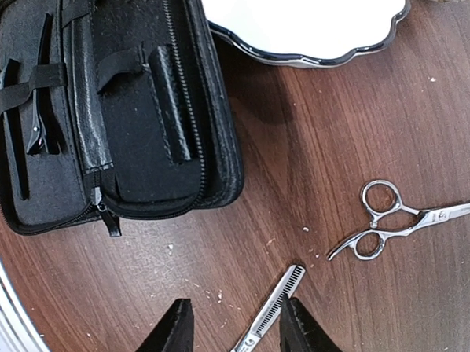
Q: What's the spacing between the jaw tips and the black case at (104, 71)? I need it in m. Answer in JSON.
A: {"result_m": 0.139}
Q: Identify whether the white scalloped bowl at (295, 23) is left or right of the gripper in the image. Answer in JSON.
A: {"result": "right"}
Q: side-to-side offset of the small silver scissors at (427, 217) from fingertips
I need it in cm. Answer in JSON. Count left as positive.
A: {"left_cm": -14.5}
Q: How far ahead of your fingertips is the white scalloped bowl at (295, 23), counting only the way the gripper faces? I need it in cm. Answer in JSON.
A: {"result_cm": 7.6}
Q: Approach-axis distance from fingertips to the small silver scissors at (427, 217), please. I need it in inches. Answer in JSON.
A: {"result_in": 2.7}
